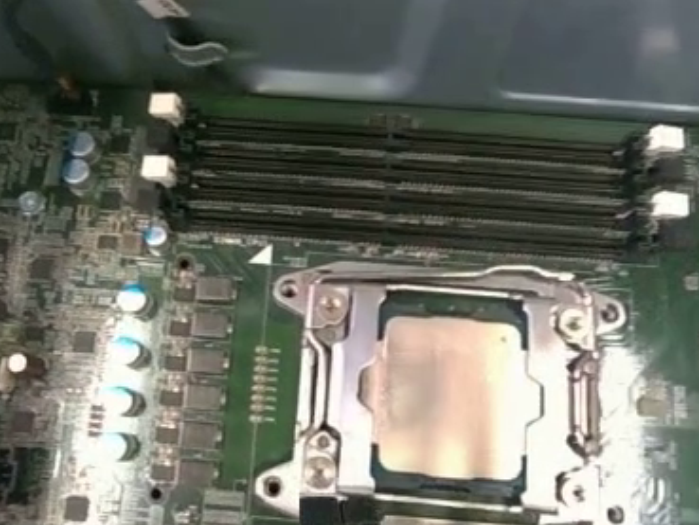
how far away is the cpu cover at (330, 383) from the camera in this shot
Answer in cm. Digits only.

21.1

How far does pixel (239, 59) lie from the point of view of this shot in cm? Digits only.

22.8

Kindly provide the distance between the cpu cover at (330, 383) and pixel (347, 91). Answer in cm. Digits only.

9.3

depth of pixel (59, 389)
Answer in cm. Digits only.

21.2

what is distance of pixel (48, 249) to the camera
Answer in cm. Digits only.

22.2

From where the camera sits, does pixel (542, 512) lie nearer than pixel (347, 91)? Yes or no?

yes

Determine the distance from pixel (457, 410) to pixel (542, 512). Answer in cm. Digits only.

3.5

